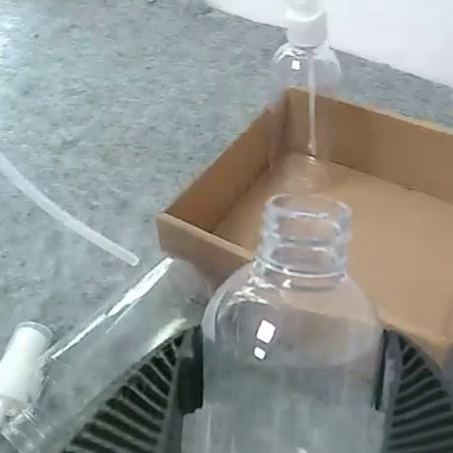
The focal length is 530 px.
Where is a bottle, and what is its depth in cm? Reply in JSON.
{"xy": [291, 328], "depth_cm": 11.7}
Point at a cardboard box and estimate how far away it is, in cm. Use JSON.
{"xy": [422, 185], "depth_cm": 38.6}
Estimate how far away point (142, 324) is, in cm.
29.4
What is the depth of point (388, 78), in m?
0.468
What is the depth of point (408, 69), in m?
0.496
